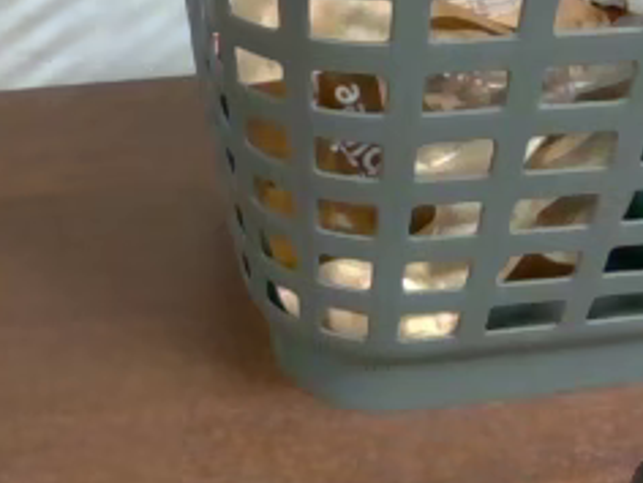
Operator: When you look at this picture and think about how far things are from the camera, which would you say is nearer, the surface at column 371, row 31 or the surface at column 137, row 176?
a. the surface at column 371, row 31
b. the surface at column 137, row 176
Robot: a. the surface at column 371, row 31
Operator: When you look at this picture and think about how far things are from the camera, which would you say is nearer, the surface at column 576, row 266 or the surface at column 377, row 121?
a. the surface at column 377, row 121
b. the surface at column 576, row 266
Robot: a. the surface at column 377, row 121
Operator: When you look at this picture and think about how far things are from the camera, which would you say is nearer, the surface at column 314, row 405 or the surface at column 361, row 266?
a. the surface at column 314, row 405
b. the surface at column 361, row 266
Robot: b. the surface at column 361, row 266
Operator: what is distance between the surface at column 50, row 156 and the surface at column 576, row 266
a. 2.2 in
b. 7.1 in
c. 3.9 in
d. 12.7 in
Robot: d. 12.7 in
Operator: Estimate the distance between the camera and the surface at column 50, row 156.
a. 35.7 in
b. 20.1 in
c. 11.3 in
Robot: b. 20.1 in
